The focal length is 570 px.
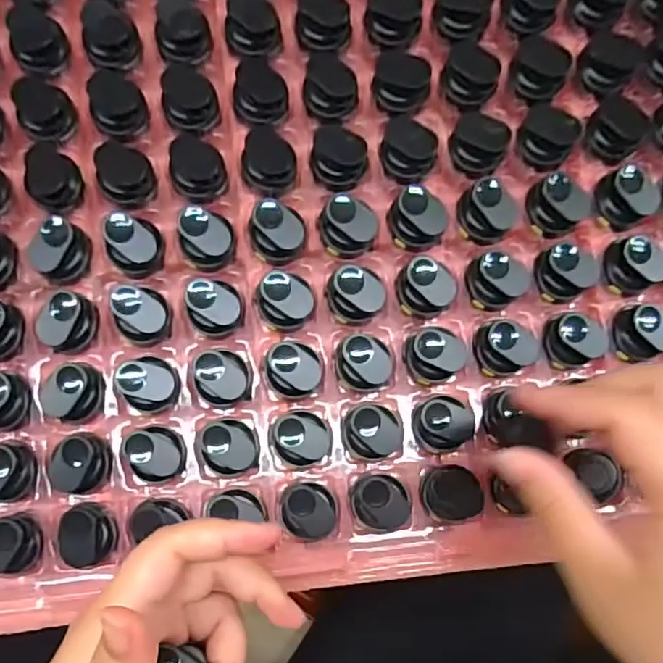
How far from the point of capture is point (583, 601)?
0.660 feet

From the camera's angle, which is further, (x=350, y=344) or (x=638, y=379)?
(x=350, y=344)

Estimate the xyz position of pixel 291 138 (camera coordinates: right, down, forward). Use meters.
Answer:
(-0.023, -0.097, 0.332)

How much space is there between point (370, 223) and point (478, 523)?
0.16 m

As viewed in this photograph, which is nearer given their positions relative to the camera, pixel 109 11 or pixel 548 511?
pixel 548 511

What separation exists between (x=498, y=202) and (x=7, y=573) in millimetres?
310

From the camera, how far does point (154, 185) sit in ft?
1.04

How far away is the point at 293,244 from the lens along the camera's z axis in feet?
1.00

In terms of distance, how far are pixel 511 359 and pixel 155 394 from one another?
18.2 cm

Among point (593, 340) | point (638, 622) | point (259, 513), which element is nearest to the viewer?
point (638, 622)

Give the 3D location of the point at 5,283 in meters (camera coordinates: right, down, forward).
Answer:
(-0.169, -0.022, 0.297)

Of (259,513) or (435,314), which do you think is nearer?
(259,513)

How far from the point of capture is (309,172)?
1.070ft

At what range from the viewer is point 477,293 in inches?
12.48

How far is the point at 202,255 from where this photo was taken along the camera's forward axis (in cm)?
30.2

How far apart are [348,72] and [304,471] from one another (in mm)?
210

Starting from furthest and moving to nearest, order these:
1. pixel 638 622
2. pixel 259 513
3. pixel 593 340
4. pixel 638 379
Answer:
1. pixel 593 340
2. pixel 259 513
3. pixel 638 379
4. pixel 638 622

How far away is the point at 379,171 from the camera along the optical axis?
0.33 metres

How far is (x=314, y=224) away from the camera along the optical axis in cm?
31.8

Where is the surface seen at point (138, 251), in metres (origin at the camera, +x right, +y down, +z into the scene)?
(-0.098, -0.036, 0.295)

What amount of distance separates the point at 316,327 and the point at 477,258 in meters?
0.09

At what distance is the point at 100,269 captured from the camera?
30.8 centimetres

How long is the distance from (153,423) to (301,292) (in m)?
0.10
